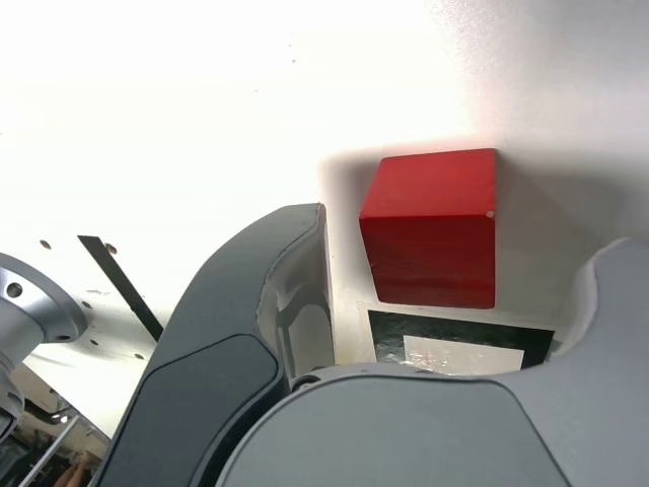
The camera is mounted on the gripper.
Operator: If the straight black strip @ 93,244 were knocked straight sideways toward the farther of the photo's left and right edges, which edge would it head for, right or left?
Robot: right
Operator: If a line-scan sensor read this frame column by column starting from the left edge, which would it capture first, the straight black strip or the red cube @ 429,208?
Robot: the straight black strip
Operator: If the red cube @ 429,208 and the straight black strip swapped places, would the red cube @ 429,208 end up closer to the camera than it is now?
Robot: no
Operator: Would the red cube @ 429,208 take up more of the picture if it were relocated to the straight black strip's position?
Robot: no
Operator: To make the centring error on the red cube @ 429,208 worse, should the camera be rotated left or right?
Robot: left
